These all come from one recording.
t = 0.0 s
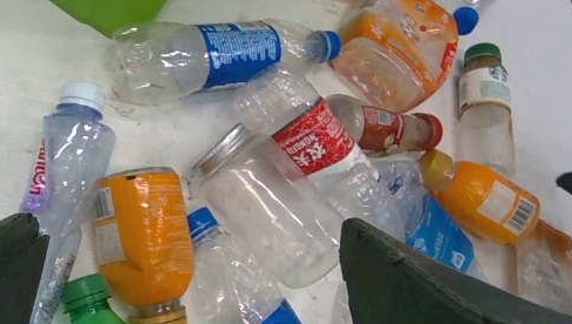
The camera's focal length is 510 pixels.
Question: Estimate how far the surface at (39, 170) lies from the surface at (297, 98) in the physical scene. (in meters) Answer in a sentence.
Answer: The real-world distance between the surface at (297, 98) and the surface at (39, 170) is approximately 0.202 metres.

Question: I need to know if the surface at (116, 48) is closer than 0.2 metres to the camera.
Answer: No.

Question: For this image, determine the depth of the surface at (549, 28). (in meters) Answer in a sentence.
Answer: Relative to the camera, the surface at (549, 28) sits at a depth of 0.839 metres.

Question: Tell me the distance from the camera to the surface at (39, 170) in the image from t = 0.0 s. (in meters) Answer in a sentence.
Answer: The distance from the camera to the surface at (39, 170) in the image from t = 0.0 s is 0.339 metres.

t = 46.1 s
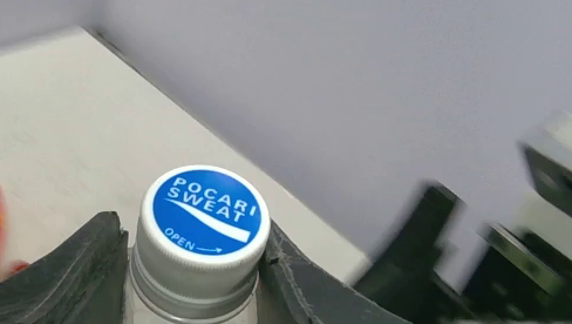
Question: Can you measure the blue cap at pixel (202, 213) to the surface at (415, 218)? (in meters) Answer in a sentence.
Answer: distance from the blue cap at pixel (202, 213) to the surface at (415, 218) is roughly 0.196 metres

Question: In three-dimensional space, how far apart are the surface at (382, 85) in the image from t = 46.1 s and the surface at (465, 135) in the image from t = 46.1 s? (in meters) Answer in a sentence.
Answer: As the crow flies, the surface at (382, 85) in the image from t = 46.1 s to the surface at (465, 135) in the image from t = 46.1 s is 0.130 metres.

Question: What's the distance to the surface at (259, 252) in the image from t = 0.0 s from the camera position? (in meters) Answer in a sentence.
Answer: The surface at (259, 252) in the image from t = 0.0 s is at a depth of 0.419 metres.

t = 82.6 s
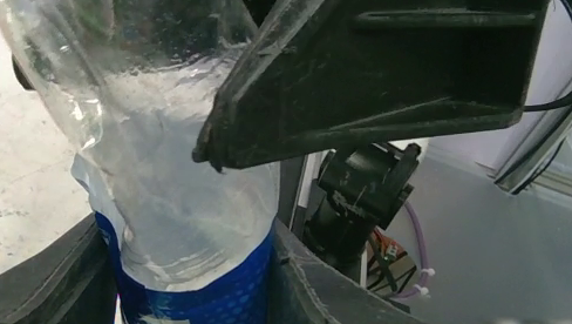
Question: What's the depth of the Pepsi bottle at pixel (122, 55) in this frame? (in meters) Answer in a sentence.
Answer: The distance between the lens and the Pepsi bottle at pixel (122, 55) is 0.083 metres.

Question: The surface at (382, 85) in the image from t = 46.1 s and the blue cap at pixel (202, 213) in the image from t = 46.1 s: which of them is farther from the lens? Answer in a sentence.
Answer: Out of the surface at (382, 85) in the image from t = 46.1 s and the blue cap at pixel (202, 213) in the image from t = 46.1 s, the one further from the camera is the surface at (382, 85) in the image from t = 46.1 s.

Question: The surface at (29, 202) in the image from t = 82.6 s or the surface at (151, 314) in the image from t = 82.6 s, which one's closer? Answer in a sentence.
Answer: Looking at the surface at (151, 314) in the image from t = 82.6 s and the surface at (29, 202) in the image from t = 82.6 s, the camera sits closer to the surface at (151, 314) in the image from t = 82.6 s.

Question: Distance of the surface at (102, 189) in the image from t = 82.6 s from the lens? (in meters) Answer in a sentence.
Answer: The range from the camera to the surface at (102, 189) in the image from t = 82.6 s is 0.089 metres.

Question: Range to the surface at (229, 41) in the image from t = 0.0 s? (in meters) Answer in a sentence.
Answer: Looking through the camera, the surface at (229, 41) in the image from t = 0.0 s is about 0.411 metres away.

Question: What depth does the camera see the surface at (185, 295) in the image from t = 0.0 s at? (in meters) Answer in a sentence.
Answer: Seen from the camera, the surface at (185, 295) in the image from t = 0.0 s lies at a depth of 0.382 metres.

